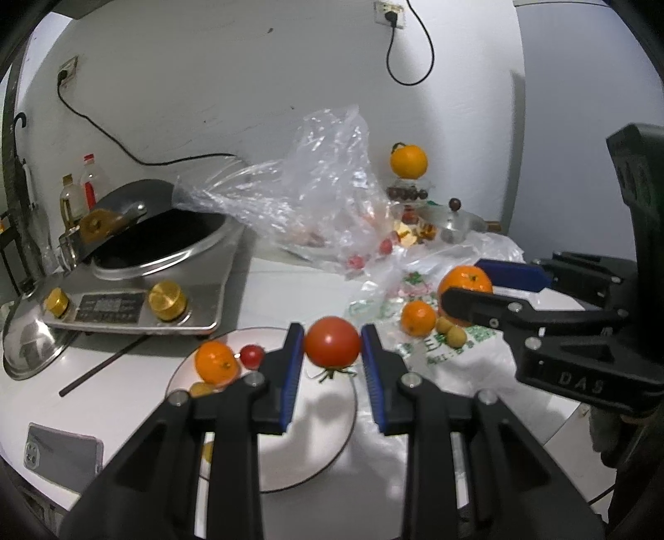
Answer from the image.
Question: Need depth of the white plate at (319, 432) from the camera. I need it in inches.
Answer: Roughly 7.3 in from the viewpoint.

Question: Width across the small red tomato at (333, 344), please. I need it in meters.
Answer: roughly 0.026 m

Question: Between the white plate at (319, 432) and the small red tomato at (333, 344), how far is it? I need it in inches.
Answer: approx 5.2 in

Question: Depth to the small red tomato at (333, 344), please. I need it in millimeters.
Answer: Close to 111 mm.

